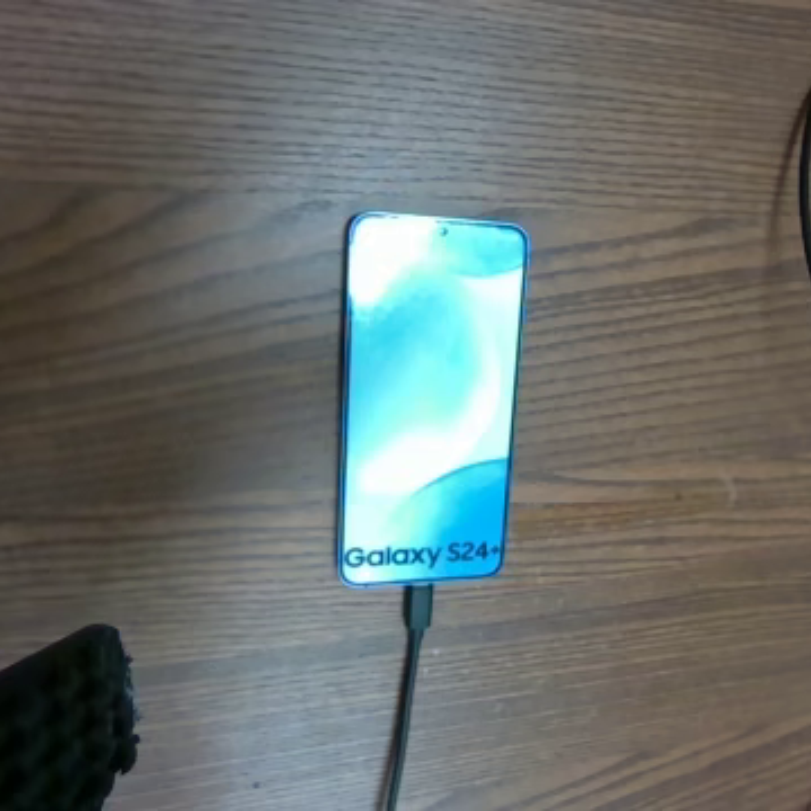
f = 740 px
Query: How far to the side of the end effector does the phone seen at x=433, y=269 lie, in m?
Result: Looks like 0.020 metres to the left.
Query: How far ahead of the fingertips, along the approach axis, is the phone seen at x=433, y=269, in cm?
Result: Something like 22.2 centimetres.
